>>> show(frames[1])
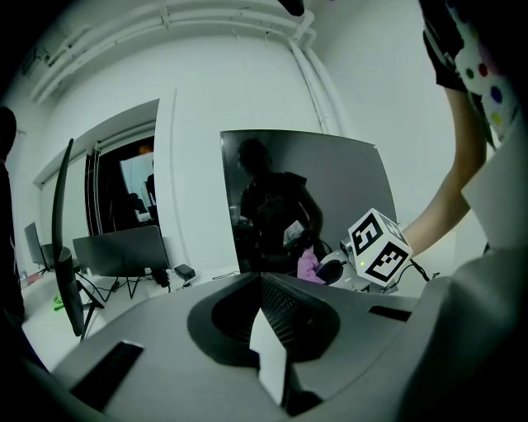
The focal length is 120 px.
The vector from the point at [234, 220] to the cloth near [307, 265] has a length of 0.174m.
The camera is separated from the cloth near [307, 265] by 0.229m.
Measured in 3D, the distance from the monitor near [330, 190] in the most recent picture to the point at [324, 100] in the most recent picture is 0.932m.
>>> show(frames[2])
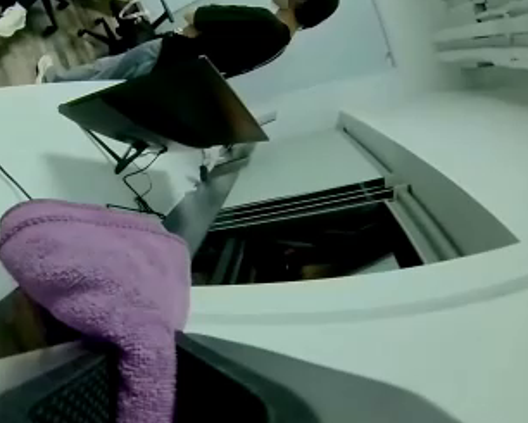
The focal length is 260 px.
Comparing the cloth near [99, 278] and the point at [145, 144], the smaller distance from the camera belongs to the cloth near [99, 278].
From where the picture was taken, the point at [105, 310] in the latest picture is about 0.080m away.
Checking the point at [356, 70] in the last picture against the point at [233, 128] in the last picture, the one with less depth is the point at [233, 128] in the last picture.
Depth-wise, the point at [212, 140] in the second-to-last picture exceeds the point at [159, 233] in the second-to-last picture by 0.142m.
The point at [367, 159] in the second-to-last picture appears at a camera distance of 0.366m.
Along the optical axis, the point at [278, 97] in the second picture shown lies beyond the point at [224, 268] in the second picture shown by 1.358m.
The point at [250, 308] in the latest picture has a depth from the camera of 0.585m.
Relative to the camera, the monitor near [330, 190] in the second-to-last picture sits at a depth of 0.308m.
